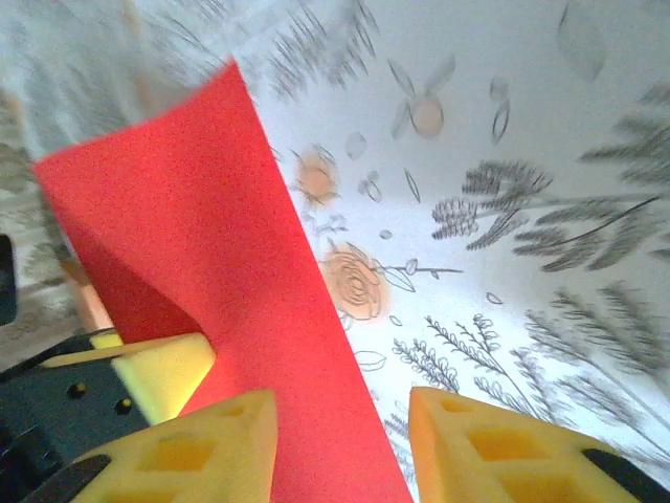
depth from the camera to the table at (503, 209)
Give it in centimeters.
The camera is 9.4 centimeters from the table at (503, 209).
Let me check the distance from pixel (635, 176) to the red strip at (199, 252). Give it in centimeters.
They're about 15.3 centimeters apart.
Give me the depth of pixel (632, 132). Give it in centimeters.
The camera is 7.2 centimeters from pixel (632, 132).
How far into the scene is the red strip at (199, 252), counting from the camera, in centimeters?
It's 17.5 centimeters away.
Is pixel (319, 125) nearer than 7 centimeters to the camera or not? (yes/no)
no
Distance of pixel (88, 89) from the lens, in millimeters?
267 millimeters, roughly.
